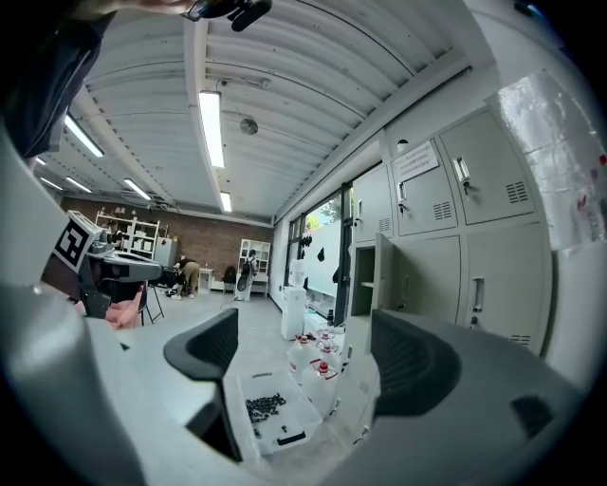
need distance the open door at <383, 275> to the spot at <259, 265>
a) 7.13 meters
b) 4.74 meters
c) 10.73 meters
Answer: b) 4.74 meters
distance camera the open door at <383, 275>
a) 0.31 meters
b) 0.46 meters
c) 0.21 meters
Answer: b) 0.46 meters
What's the depth to the spot at <293, 317>?
a) 4.35 meters
b) 9.05 meters
c) 2.09 meters
d) 1.01 meters
Answer: c) 2.09 meters
